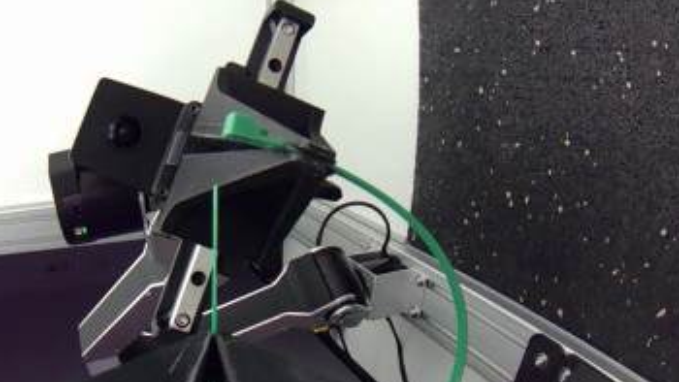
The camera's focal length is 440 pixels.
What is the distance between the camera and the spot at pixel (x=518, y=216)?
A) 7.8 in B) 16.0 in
B
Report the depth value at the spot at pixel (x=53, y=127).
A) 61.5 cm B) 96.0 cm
A
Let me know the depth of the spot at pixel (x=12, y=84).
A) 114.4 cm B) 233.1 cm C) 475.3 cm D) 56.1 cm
D
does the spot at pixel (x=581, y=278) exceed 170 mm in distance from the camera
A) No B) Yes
B
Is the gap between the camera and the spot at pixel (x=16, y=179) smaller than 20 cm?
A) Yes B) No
B
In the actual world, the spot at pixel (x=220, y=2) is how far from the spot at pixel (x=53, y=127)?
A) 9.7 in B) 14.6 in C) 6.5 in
B
